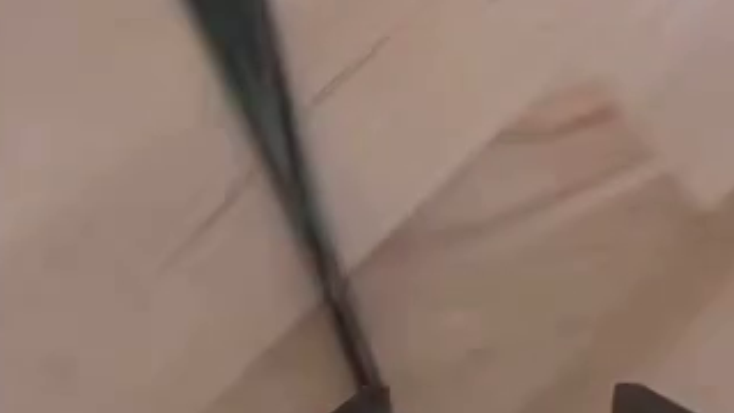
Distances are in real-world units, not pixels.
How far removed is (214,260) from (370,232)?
0.031 metres

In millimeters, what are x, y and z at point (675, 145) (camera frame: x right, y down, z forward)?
(69, -14, 164)

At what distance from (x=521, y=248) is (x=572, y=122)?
3.0cm

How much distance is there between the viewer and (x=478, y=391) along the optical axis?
150mm

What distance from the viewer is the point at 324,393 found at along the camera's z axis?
145 millimetres

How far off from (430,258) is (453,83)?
1.45 inches

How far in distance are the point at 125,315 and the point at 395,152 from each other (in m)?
0.061

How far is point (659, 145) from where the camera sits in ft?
0.535

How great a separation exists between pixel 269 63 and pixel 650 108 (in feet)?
0.272

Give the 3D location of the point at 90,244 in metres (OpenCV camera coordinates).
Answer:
(-0.051, 0.007, 0.144)

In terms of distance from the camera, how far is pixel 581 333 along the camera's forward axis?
0.154 metres

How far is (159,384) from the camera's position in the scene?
14.1 cm

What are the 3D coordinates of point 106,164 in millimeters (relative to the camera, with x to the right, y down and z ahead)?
(-48, -7, 146)

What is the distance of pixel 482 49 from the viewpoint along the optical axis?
16.0 cm

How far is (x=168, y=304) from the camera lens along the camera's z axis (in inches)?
5.66

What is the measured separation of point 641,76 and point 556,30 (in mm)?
22

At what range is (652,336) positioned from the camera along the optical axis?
0.514ft

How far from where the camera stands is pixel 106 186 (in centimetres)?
14.5
